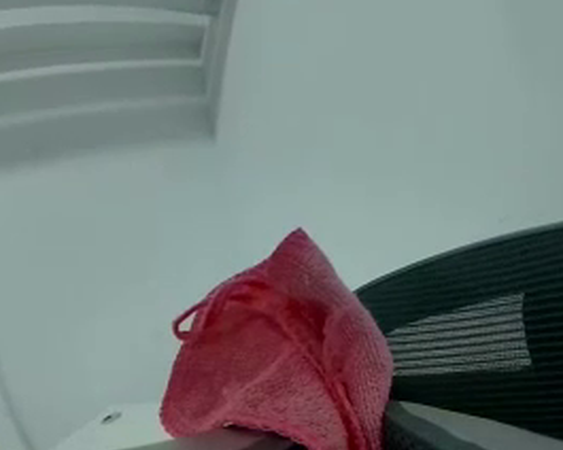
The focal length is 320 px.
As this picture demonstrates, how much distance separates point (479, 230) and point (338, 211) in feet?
1.088

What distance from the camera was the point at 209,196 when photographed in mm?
1250

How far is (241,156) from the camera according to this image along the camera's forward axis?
1.099m

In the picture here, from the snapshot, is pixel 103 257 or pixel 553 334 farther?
pixel 103 257

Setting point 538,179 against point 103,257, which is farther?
point 103,257

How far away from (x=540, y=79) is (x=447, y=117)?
15.1 centimetres

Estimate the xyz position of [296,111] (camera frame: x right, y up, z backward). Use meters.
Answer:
(0.030, 0.279, -0.777)

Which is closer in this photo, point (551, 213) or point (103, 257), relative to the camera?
point (551, 213)

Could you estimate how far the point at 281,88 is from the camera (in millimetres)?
819

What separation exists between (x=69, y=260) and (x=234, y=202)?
0.593 meters

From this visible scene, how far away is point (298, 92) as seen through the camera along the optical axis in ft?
2.485

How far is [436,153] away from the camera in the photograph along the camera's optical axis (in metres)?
0.462

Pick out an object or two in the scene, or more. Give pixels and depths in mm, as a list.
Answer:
- cloth [302,389]: 94 mm

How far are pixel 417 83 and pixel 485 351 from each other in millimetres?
467

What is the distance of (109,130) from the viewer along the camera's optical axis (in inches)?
45.07

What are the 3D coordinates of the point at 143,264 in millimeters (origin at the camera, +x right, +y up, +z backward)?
(-475, -128, -1104)

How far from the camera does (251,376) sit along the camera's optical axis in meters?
0.103

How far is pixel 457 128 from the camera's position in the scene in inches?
16.59
